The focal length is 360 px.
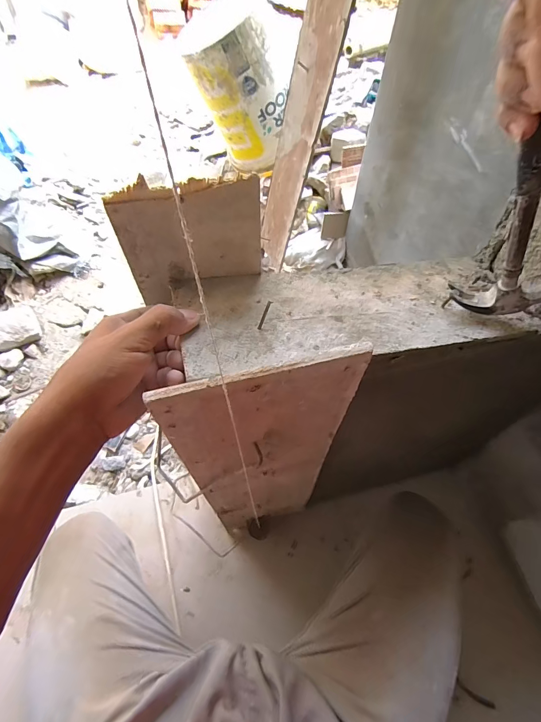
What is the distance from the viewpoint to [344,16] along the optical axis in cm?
63.8

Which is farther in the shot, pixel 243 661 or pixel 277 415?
pixel 243 661

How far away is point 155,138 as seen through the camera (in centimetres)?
181.2

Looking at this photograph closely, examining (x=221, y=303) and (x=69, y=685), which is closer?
(x=221, y=303)

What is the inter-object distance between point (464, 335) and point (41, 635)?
0.625m

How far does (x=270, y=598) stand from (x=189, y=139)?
1.988 meters

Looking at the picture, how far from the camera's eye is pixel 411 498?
558mm

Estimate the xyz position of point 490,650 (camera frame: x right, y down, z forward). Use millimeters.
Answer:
(421, 554, 681)

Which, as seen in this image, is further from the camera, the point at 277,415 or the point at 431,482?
the point at 431,482

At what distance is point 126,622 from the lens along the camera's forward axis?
1.578ft

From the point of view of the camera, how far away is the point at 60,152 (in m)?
1.652

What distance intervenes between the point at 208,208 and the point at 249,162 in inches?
43.93

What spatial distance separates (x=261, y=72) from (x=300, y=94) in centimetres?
30.1

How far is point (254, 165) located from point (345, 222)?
0.396 m

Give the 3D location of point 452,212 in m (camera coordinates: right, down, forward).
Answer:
(0.341, -0.278, 0.666)

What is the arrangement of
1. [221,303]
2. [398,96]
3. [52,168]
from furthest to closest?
[52,168], [398,96], [221,303]

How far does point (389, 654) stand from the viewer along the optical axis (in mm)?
430

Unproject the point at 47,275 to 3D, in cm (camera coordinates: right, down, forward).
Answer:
(-71.6, -27.3, 114.3)

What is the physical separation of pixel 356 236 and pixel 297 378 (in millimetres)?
949

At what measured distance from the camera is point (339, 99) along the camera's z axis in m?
2.186

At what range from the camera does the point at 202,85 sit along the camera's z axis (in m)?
1.041

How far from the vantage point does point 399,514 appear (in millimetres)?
554

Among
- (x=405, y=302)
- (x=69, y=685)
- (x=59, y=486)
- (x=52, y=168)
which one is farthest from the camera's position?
(x=52, y=168)
